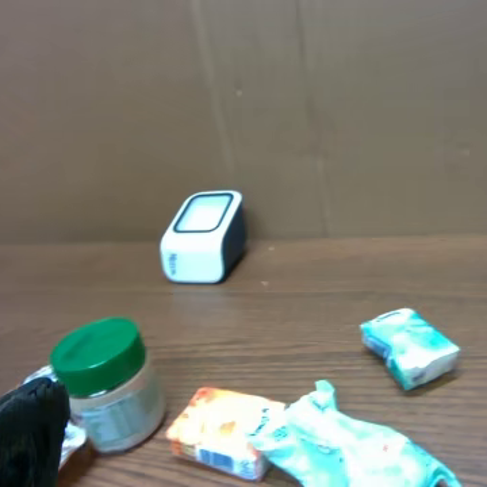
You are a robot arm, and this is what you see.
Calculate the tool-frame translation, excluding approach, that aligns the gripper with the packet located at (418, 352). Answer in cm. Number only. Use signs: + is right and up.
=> (9.8, -15.3)
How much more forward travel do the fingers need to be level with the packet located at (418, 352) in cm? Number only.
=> 20.8
